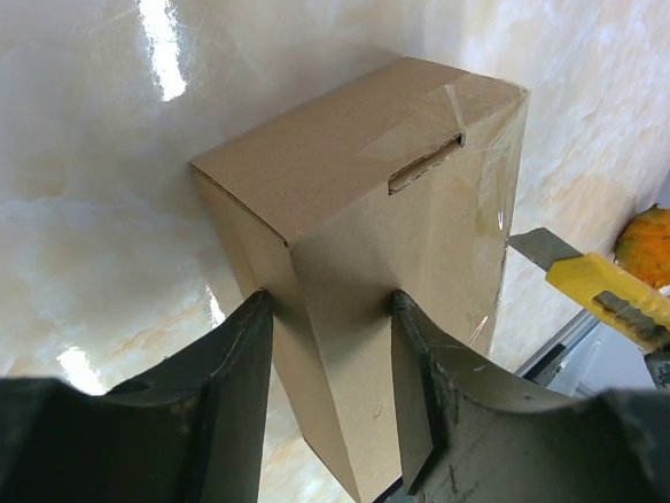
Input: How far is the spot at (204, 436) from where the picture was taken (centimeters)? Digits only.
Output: 6.7
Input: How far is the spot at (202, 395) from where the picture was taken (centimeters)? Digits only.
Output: 6.9
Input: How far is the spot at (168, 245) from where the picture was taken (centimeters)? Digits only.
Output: 13.5
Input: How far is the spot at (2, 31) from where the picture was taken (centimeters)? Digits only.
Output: 8.7
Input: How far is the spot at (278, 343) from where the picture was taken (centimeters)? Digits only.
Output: 16.6
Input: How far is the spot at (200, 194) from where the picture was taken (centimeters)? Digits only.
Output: 13.4
